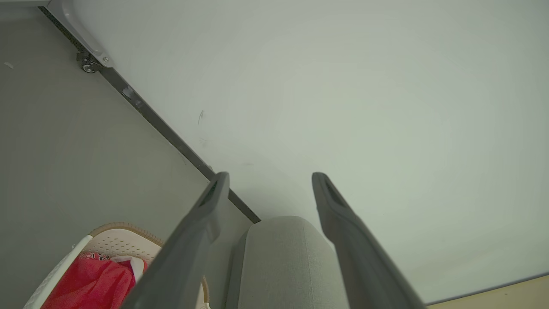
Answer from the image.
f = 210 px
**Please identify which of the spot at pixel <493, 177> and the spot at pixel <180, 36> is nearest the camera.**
spot at pixel <180, 36>

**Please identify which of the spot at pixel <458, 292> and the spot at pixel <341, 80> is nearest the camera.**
spot at pixel <341, 80>

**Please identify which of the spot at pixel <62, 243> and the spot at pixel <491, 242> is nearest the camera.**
spot at pixel <62, 243>

